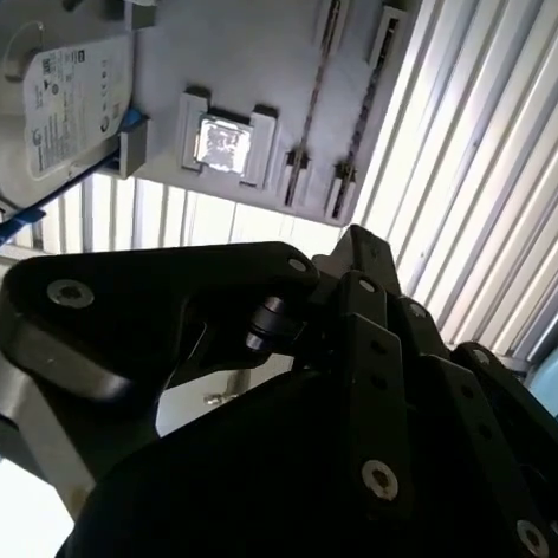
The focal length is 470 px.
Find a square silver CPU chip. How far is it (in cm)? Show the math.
Pixel: (224, 143)
Edges: (198, 139), (250, 150)
Size in the image = sqrt((250 - 198)**2 + (150 - 139)**2) = 53 px
Real size ~ 3.6 cm
Depth = focal length * real size / size in the image = 470 * 3.6 / 53 = 31.9 cm
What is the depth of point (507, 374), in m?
0.115
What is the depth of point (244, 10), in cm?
29.1
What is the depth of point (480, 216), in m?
0.375
